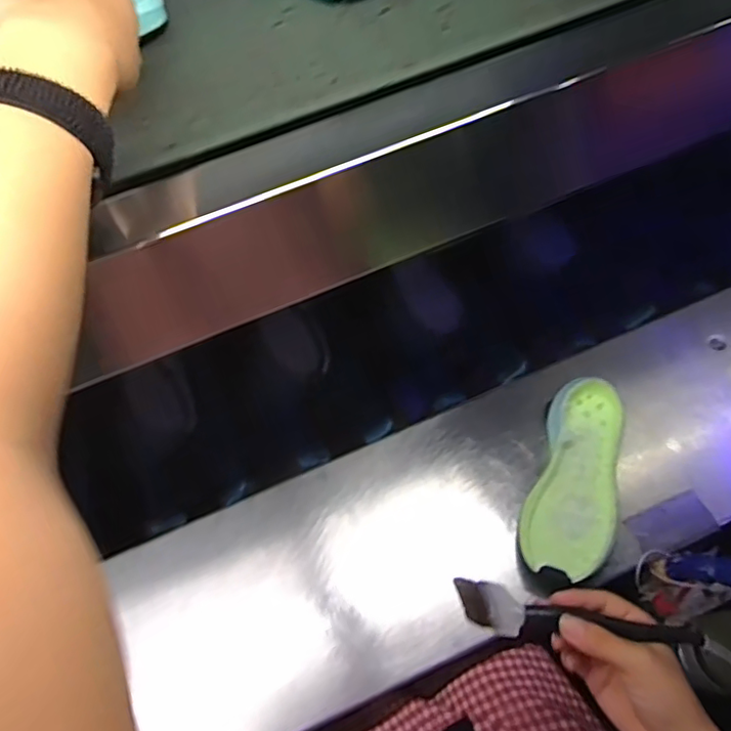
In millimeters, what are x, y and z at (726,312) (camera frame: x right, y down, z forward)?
(448, -65, 729)

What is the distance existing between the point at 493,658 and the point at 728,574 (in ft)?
0.810

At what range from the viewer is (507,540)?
63.4 centimetres

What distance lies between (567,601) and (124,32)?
1.496 feet

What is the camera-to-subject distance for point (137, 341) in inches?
28.18

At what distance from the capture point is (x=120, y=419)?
728 mm

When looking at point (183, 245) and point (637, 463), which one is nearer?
point (637, 463)

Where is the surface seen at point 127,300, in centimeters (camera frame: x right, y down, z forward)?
(-28.3, -7.7, 69.8)

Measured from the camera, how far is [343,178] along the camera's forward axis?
729 mm

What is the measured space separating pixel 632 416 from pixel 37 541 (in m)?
0.644

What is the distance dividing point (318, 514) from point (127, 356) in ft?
0.983

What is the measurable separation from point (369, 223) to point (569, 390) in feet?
1.064

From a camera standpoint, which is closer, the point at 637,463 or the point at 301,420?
the point at 637,463

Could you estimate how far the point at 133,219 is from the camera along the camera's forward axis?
381mm

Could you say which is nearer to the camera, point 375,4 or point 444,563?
point 375,4

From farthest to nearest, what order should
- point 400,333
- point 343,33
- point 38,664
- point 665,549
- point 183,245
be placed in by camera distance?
1. point 400,333
2. point 183,245
3. point 665,549
4. point 343,33
5. point 38,664

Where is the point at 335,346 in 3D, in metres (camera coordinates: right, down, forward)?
(-0.041, -0.026, 0.802)

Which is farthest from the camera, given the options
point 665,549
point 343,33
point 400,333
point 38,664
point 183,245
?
point 400,333

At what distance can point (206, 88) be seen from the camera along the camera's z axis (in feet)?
1.227

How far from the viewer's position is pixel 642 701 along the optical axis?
391mm

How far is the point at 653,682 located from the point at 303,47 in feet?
1.556

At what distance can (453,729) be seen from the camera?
0.560 meters

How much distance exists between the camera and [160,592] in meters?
0.610
